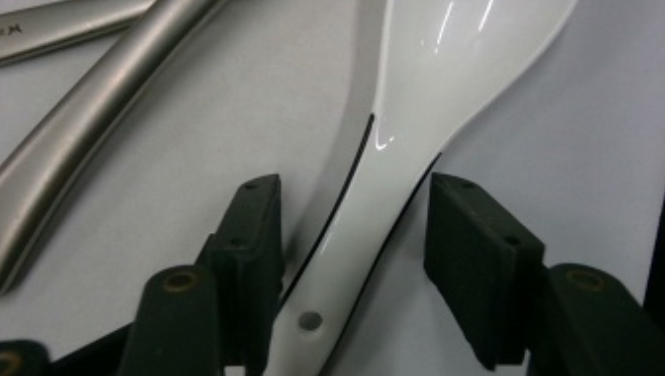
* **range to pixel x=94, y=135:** 4.0 inches
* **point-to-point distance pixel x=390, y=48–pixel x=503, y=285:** 2.4 inches
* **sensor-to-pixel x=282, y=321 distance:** 3.9 inches
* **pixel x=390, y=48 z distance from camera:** 4.0 inches
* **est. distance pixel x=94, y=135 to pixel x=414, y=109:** 3.1 inches
